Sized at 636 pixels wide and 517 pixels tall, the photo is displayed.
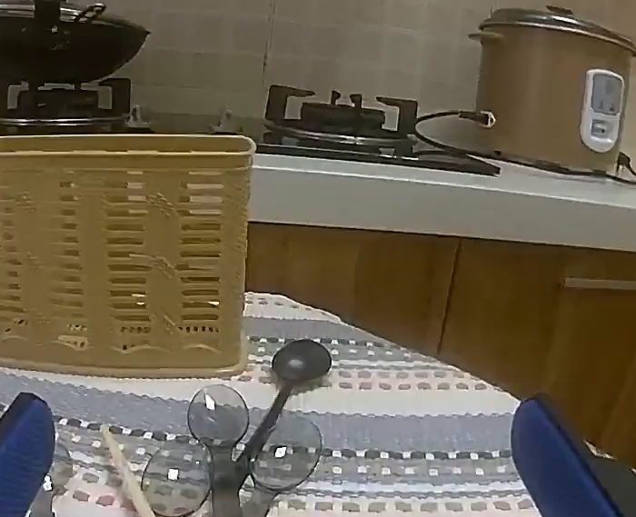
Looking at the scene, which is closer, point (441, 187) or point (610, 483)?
point (610, 483)

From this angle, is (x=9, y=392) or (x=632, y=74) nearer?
(x=9, y=392)

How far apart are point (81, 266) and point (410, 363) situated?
231 mm

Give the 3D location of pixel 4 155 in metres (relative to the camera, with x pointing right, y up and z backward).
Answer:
(-0.183, 0.060, -0.286)

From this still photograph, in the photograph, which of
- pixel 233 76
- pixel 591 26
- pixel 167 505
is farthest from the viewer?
pixel 233 76

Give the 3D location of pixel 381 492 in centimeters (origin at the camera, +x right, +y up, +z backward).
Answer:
(3.3, -11.8, -26.6)

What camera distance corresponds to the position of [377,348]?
408 mm

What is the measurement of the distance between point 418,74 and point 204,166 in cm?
87.3

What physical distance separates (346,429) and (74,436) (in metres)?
0.156

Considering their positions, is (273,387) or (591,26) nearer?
(273,387)

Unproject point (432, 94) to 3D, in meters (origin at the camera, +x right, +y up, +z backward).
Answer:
(0.237, 0.334, -1.093)

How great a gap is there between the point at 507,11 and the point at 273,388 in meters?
0.746

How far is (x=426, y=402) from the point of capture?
1.133 ft

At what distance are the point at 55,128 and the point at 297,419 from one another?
1.696ft

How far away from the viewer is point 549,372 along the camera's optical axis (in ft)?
2.075

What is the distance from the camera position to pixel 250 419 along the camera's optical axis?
0.317m

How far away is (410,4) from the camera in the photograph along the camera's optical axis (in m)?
1.031

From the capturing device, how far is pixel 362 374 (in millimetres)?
373

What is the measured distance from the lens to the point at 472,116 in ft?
2.818

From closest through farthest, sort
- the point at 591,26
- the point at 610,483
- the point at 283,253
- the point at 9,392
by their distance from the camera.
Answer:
the point at 610,483 < the point at 9,392 < the point at 283,253 < the point at 591,26

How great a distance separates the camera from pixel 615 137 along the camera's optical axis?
2.569ft

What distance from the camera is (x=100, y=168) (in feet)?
0.979

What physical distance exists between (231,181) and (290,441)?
152 mm
